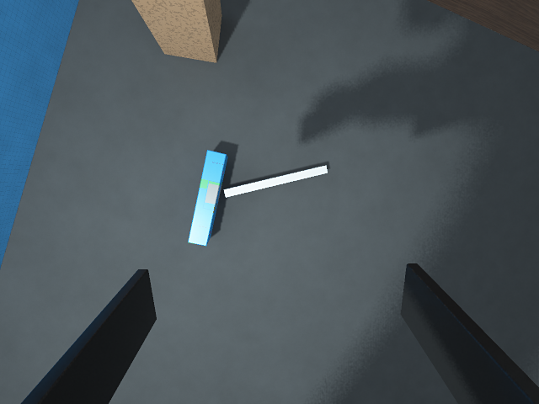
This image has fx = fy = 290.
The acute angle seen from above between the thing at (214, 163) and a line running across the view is 77°.
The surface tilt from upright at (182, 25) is 0°.
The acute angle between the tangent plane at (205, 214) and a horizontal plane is 0°.
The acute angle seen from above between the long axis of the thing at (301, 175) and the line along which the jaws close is 12°.
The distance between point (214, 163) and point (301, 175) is 12 cm.
